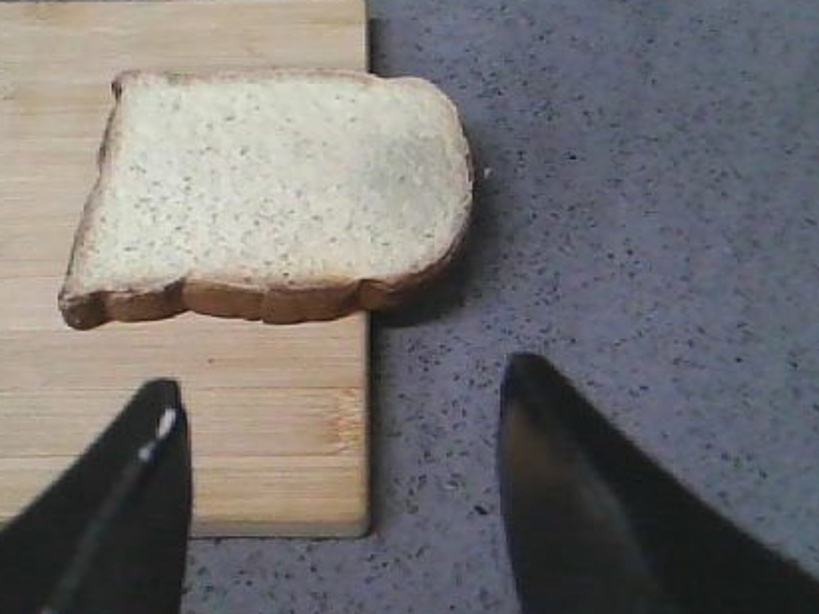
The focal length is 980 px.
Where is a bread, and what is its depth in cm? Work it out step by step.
Pixel: (279, 196)
Endpoints: (89, 200), (471, 194)
Apparent span = sqrt((471 - 89)**2 + (200 - 194)**2) = 382 px
True span ~ 13.6 cm
Distance from the camera = focal length * true span / apparent span = 980 * 13.6 / 382 = 34.9 cm
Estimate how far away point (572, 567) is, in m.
0.09
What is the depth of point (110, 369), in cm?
32.6
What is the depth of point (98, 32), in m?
0.43
